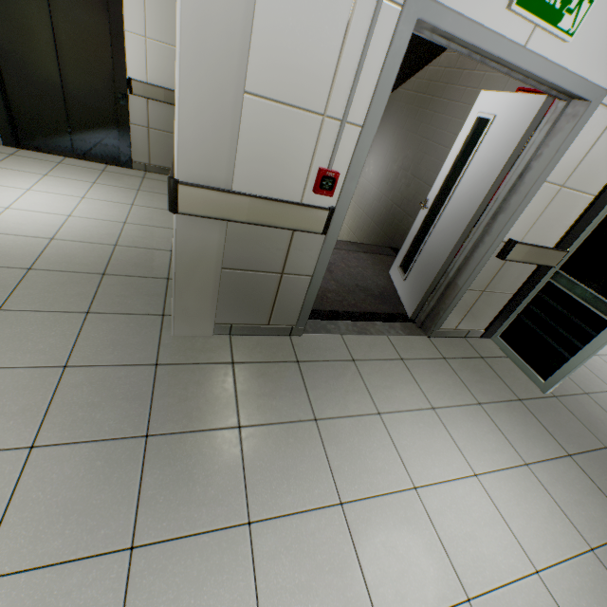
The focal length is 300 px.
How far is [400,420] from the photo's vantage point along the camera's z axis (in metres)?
2.20

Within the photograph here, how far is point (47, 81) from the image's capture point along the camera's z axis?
383 centimetres

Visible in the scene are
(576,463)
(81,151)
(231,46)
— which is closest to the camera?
(231,46)

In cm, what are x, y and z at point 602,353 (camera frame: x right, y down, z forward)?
(385, 64, 390)

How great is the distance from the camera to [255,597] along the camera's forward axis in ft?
4.17

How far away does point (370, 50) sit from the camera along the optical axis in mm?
1475

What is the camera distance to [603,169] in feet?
7.61

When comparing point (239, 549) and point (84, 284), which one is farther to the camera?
point (84, 284)

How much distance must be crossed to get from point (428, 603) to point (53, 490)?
1794 millimetres

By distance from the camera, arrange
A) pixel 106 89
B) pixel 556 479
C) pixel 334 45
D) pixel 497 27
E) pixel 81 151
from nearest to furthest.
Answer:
pixel 334 45
pixel 497 27
pixel 556 479
pixel 106 89
pixel 81 151

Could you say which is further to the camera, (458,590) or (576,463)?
(576,463)

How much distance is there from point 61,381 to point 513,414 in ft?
10.9

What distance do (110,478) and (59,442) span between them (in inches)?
13.2

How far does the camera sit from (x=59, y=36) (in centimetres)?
362

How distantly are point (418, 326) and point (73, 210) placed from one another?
12.7ft

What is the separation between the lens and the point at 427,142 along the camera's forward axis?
4391 mm

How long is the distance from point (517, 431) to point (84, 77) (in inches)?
242

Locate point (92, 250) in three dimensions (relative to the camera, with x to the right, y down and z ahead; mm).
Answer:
(-1937, -483, 2785)

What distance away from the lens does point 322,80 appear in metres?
1.50

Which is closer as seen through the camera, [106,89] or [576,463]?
[576,463]

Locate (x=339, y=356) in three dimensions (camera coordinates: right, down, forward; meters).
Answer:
(0.30, 0.44, 2.56)

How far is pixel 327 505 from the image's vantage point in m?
1.63

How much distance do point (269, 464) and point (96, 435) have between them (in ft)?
3.05
